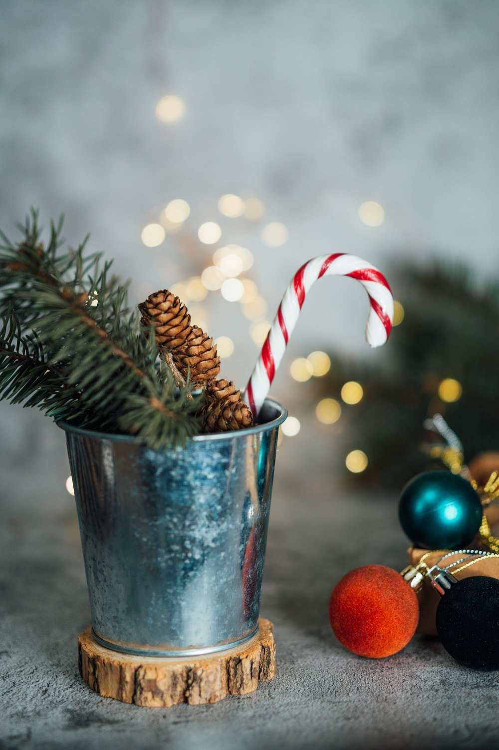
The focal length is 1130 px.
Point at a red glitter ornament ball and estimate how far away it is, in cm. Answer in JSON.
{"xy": [373, 611], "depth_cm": 50.2}
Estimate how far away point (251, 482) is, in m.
0.479
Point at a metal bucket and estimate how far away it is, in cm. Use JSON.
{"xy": [174, 536], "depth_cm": 46.6}
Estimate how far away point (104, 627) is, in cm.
48.8
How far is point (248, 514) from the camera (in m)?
0.480
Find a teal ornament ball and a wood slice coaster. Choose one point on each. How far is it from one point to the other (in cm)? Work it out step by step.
Teal ornament ball: pixel (440, 511), depth: about 54.6 cm
Wood slice coaster: pixel (177, 672), depth: about 47.4 cm
Gap in the image plane: about 13.6 cm
Depth gap = 54.6 - 47.4 = 7.2 cm
Straight-line distance = sqrt(gap in the image plane^2 + depth gap^2) = sqrt(13.6^2 + 7.2^2) = 15.4 cm
